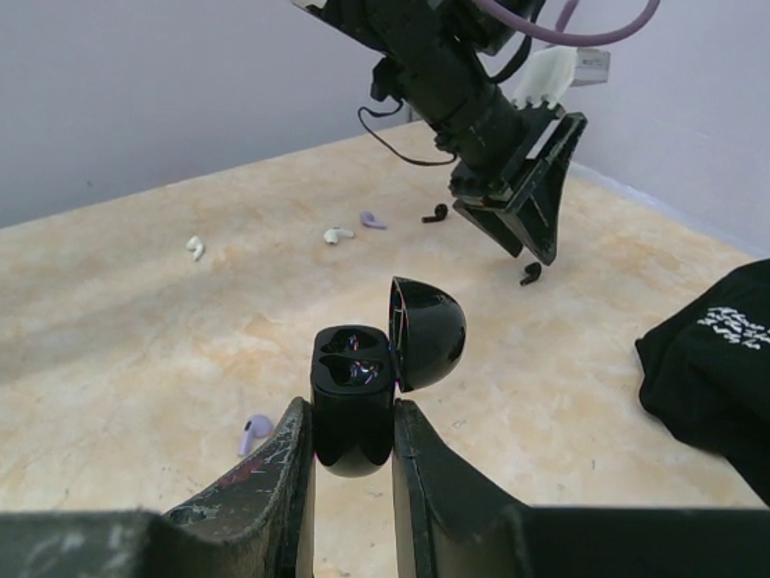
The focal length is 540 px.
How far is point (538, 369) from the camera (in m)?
0.419
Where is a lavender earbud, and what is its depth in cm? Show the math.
Location: (259, 426)
Endpoints: (239, 446), (267, 419)
Span in the image = sqrt((267 - 239)**2 + (446 - 419)**2) = 39 px
True span ~ 2.6 cm
Depth = focal length * true span / span in the image = 540 * 2.6 / 39 = 36.0 cm
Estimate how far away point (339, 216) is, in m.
0.606
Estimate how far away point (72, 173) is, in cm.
67.0
